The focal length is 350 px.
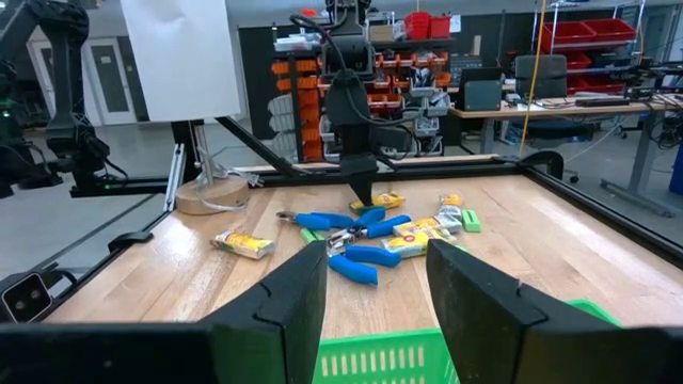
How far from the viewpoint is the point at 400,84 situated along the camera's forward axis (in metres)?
2.305

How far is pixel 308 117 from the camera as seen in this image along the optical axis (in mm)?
2775

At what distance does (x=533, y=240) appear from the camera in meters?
0.481

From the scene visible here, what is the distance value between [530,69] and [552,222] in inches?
116.82

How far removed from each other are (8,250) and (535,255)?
10.895 feet

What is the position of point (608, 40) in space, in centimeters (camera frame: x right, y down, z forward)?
(309.1, -180.6, 399.0)

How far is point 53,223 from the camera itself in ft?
9.329

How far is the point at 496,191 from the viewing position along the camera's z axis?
0.663m

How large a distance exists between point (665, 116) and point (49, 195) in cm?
545.0

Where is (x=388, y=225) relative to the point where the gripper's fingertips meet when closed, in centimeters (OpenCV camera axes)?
(5.8, 2.6, 40.4)

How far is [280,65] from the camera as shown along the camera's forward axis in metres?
2.687

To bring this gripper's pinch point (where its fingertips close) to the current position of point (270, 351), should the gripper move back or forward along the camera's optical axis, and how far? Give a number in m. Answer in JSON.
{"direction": "back", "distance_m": 0.057}

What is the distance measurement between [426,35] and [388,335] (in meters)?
2.331

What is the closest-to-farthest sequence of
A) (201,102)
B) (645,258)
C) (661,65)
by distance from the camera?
(645,258), (201,102), (661,65)

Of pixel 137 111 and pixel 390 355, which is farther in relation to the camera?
pixel 137 111

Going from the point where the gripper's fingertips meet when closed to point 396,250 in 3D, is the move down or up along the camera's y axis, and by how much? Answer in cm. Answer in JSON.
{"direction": "down", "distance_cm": 5.2}

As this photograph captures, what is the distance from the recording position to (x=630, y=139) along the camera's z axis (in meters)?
3.922

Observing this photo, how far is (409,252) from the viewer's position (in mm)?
450

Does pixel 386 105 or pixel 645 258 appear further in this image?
pixel 386 105

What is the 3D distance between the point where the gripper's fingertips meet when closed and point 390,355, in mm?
171

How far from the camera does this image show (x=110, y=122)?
17.185 ft

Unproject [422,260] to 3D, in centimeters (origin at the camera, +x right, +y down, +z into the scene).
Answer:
(10.2, 8.5, 44.7)

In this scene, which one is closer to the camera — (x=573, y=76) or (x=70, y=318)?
(x=70, y=318)

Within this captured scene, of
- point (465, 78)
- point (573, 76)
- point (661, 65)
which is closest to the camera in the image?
point (465, 78)

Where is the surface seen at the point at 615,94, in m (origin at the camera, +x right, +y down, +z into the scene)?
(1.959, -0.726, 2.468)

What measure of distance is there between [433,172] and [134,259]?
578mm

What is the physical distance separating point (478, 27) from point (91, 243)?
5.034m
